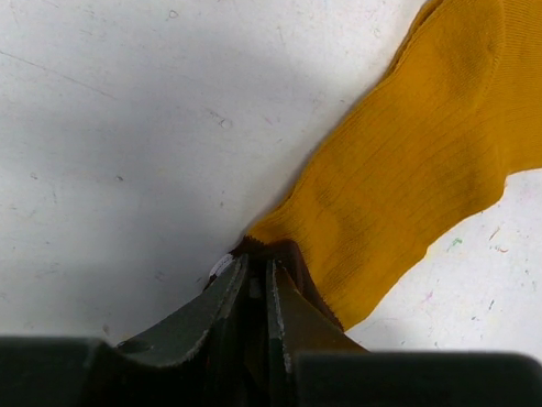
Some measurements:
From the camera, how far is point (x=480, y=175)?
approximately 18.7 centimeters
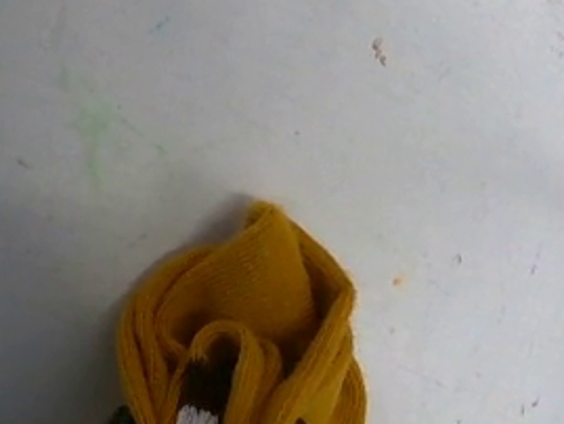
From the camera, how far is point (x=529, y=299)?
approximately 24.1 centimeters
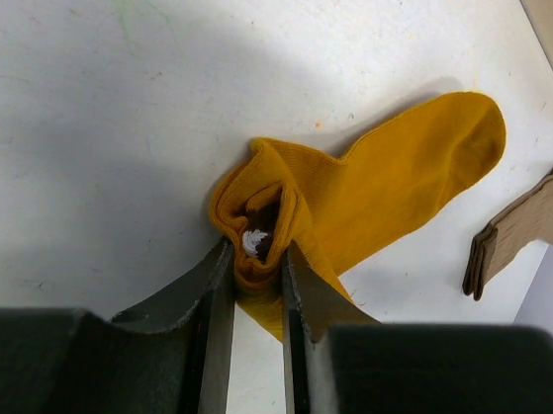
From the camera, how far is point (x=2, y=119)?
approximately 9.5 centimeters
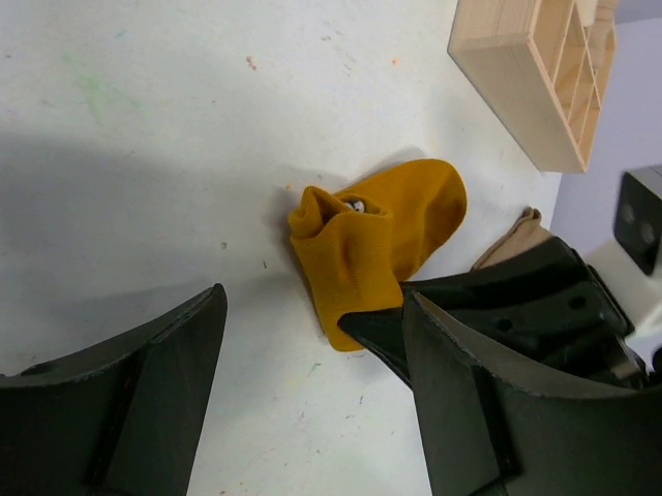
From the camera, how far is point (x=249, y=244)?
approximately 18.3 centimeters
